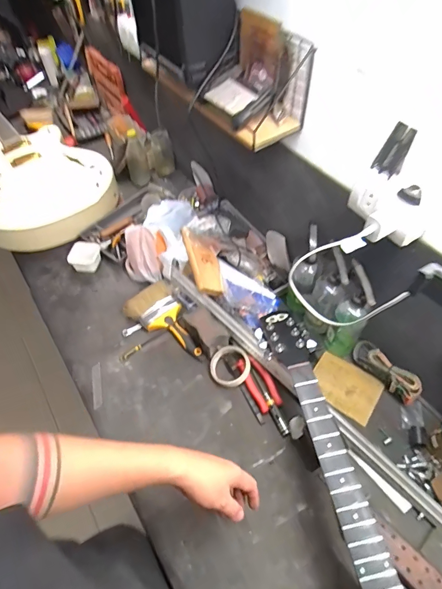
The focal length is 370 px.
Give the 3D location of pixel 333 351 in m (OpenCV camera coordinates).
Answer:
(0.259, 0.132, 0.857)

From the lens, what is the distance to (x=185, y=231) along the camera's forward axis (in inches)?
37.14

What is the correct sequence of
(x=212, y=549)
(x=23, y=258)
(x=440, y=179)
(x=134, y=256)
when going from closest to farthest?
(x=440, y=179), (x=212, y=549), (x=134, y=256), (x=23, y=258)

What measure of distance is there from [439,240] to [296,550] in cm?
56.5

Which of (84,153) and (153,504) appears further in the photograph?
(84,153)

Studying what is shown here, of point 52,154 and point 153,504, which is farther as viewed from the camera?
point 52,154

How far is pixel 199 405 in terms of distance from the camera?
785mm

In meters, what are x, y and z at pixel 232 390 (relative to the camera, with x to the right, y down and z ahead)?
(0.023, 0.207, 0.798)

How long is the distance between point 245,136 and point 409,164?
275 millimetres

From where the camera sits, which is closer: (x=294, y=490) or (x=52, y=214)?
(x=294, y=490)

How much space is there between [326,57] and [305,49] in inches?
1.46

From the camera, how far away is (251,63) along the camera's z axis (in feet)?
2.289

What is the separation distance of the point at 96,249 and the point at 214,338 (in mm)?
438

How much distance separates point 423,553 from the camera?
24.24 inches

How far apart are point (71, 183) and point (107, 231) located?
25.7cm

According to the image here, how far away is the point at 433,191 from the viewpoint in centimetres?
57.0

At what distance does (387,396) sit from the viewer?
785mm

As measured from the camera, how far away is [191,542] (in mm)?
637

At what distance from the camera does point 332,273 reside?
753mm

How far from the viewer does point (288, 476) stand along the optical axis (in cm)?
69.4

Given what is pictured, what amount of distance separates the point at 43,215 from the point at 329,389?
2.974ft

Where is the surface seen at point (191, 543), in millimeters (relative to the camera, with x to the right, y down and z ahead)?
(-51, 424, 634)

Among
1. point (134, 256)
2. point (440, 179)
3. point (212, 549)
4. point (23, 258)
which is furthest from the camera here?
point (23, 258)
